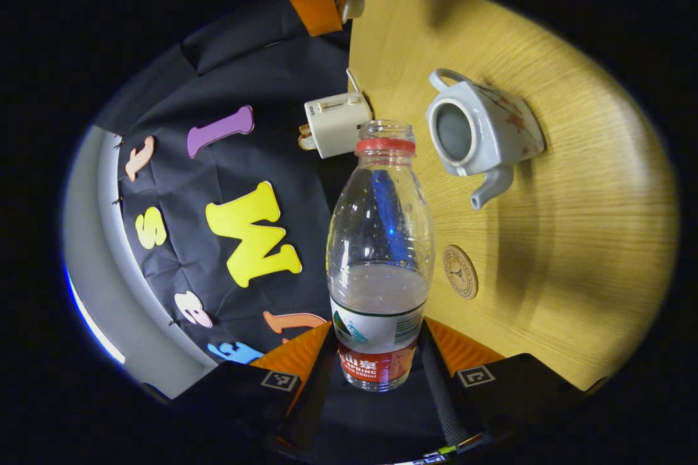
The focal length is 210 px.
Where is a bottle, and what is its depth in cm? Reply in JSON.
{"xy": [381, 234], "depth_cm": 9.0}
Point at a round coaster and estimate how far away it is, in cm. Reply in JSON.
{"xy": [459, 268], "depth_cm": 29.0}
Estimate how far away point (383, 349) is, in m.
0.101
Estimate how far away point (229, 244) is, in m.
0.640
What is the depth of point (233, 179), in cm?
63.6
